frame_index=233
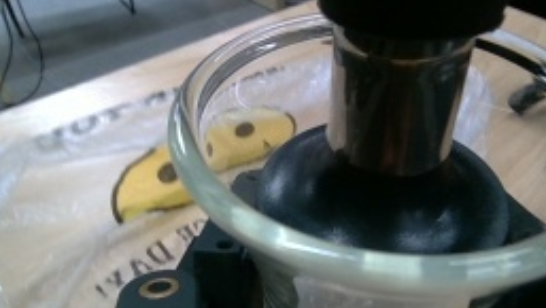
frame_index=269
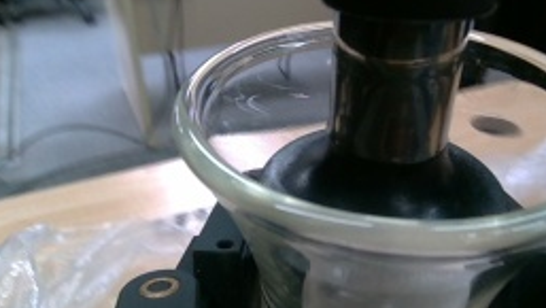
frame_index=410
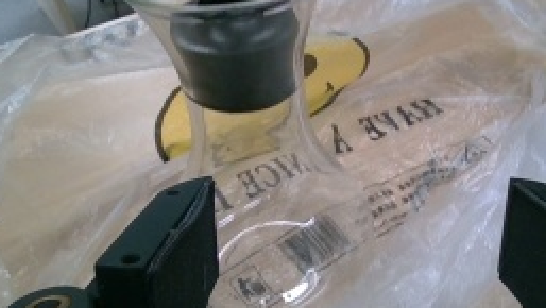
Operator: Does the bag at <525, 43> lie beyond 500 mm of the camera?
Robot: No
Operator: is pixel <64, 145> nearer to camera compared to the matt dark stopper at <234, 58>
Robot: No
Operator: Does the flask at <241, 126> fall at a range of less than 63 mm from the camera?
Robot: No
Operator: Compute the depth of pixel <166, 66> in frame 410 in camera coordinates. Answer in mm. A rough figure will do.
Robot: 241
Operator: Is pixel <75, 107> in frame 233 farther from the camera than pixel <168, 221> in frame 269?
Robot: Yes
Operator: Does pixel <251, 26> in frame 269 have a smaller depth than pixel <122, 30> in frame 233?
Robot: Yes
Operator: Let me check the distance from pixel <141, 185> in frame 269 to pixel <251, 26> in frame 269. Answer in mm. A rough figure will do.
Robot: 1338
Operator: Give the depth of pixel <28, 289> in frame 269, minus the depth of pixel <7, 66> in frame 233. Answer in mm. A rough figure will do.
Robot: -1509
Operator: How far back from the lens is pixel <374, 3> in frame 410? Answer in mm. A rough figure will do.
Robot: 281
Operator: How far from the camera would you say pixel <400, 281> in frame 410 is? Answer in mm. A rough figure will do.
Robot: 144
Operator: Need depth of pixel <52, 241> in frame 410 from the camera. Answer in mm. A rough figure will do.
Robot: 241
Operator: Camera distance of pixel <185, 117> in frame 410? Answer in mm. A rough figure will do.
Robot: 256
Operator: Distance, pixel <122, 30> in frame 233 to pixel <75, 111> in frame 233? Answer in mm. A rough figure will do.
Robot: 1575
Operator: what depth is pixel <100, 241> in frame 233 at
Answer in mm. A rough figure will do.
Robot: 306
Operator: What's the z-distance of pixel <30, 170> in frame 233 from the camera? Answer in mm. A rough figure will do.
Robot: 267
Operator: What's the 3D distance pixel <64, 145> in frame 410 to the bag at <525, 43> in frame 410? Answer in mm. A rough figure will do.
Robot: 276
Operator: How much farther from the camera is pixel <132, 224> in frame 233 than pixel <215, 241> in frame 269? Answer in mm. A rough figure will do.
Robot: 238
